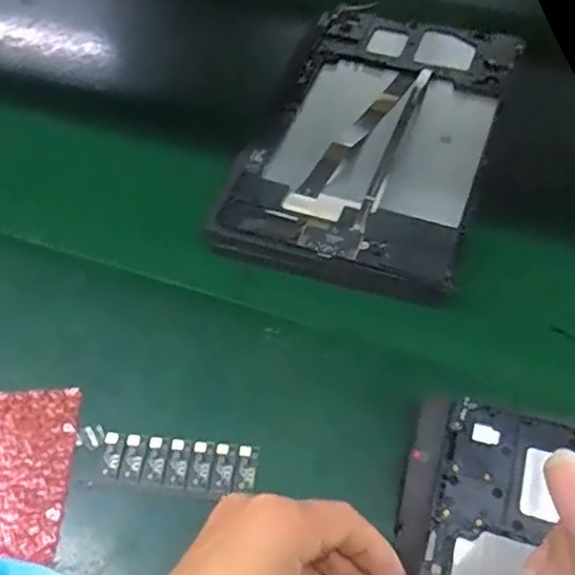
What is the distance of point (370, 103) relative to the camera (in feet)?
1.51

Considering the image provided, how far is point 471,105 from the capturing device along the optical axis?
17.95 inches

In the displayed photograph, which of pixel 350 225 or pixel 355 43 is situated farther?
pixel 355 43

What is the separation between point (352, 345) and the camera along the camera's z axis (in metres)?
0.36

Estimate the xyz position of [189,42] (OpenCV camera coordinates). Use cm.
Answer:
(-9.7, -24.1, 64.5)

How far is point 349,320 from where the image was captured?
1.228 feet

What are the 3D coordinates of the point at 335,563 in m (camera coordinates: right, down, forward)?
(0.021, 0.119, 0.279)

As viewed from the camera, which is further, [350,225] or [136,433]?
[350,225]

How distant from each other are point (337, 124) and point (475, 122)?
9.4cm

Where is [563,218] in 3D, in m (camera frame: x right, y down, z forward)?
(0.183, -0.046, 0.429)

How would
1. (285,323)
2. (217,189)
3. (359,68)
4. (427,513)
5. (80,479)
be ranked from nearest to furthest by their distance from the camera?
(427,513) → (80,479) → (285,323) → (217,189) → (359,68)

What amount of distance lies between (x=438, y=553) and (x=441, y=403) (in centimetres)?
7.2

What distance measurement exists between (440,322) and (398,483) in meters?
0.10

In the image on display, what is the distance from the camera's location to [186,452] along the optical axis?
1.119ft

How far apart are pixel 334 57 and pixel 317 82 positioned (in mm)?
29

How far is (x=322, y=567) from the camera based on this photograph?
27.9cm

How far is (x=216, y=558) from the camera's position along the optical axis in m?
0.23

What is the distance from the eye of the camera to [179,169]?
18.37 inches

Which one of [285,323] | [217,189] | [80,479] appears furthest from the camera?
[217,189]

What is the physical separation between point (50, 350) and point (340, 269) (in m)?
0.18

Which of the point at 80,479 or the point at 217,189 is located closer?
the point at 80,479

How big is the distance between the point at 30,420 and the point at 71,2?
1.427ft

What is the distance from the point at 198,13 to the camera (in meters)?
0.65
